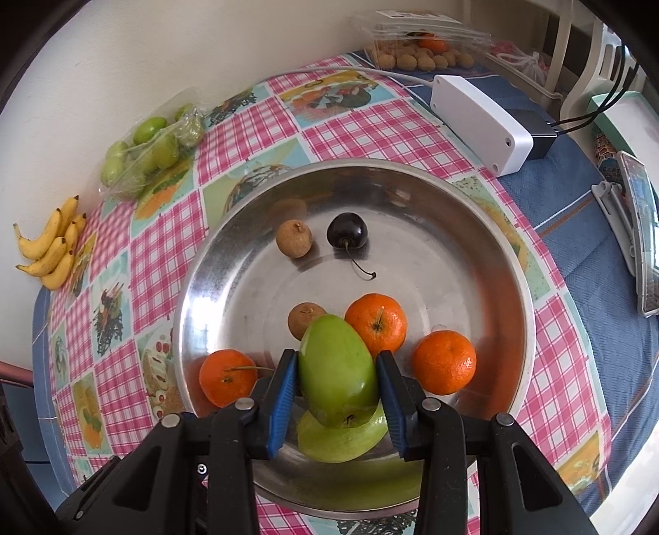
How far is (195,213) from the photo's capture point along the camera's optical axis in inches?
8.87

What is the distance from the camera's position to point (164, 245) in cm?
22.4

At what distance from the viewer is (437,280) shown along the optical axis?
0.161 meters

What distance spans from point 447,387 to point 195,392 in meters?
0.159

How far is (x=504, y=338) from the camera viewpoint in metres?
0.127

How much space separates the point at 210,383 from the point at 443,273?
16.9cm

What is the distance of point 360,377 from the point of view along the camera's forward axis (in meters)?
0.101

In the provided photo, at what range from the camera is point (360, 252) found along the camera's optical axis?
0.177 m

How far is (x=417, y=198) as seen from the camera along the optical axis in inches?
6.27

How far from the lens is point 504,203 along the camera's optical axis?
0.166m

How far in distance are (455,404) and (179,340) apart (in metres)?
0.191

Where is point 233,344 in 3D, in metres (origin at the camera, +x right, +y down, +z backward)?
(-0.076, 0.041, -0.177)

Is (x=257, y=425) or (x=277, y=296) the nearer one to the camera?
(x=257, y=425)

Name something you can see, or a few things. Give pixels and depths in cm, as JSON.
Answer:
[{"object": "steel bowl", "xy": [486, 231], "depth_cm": 13.2}, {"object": "green mango", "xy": [338, 373], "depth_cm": 10.2}]

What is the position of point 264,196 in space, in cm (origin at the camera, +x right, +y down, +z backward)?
(-5.1, -6.8, -17.1)

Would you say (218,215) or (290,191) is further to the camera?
(218,215)

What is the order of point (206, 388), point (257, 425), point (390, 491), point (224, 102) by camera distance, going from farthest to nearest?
point (224, 102), point (206, 388), point (390, 491), point (257, 425)

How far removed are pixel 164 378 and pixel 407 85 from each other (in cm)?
41.2
